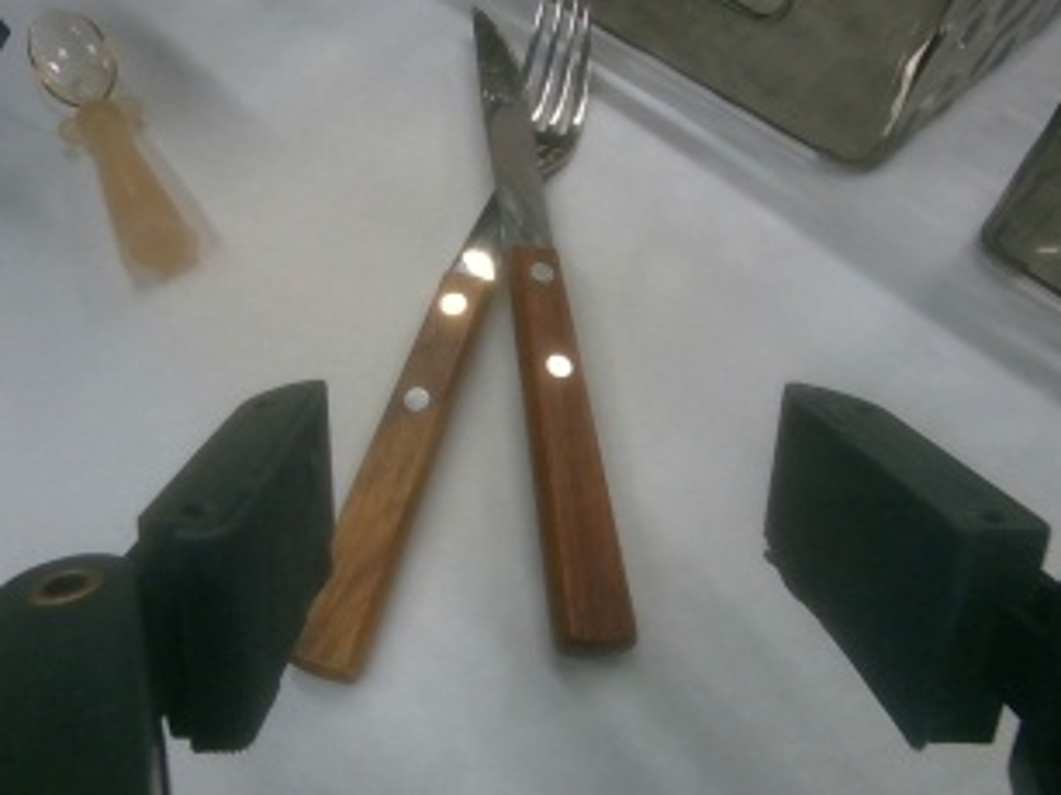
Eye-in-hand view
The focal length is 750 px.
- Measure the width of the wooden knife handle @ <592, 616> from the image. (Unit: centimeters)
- 1.3 centimeters.
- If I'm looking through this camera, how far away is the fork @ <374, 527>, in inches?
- 6.2 inches.
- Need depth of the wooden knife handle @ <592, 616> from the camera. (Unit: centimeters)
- 14.2 centimeters.
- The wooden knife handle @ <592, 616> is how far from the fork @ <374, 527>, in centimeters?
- 4.8 centimeters.
